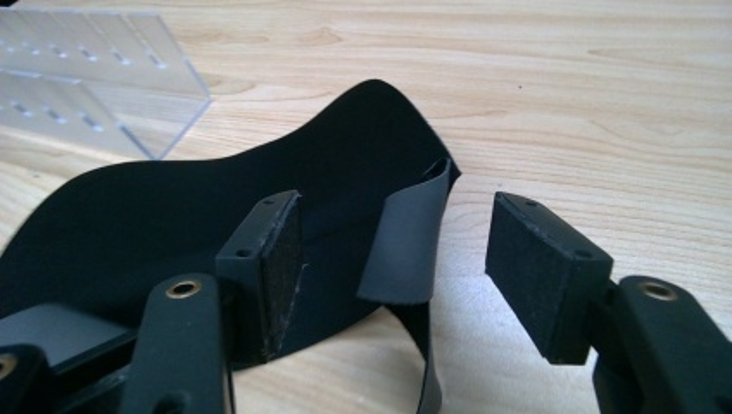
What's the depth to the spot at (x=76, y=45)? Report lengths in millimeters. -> about 288 mm
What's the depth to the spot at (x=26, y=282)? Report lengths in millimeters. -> about 207 mm
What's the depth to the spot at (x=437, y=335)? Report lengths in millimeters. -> about 154 mm
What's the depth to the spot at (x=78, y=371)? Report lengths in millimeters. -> about 62 mm
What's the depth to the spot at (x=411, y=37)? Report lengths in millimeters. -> about 273 mm
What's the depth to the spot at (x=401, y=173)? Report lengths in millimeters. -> about 201 mm
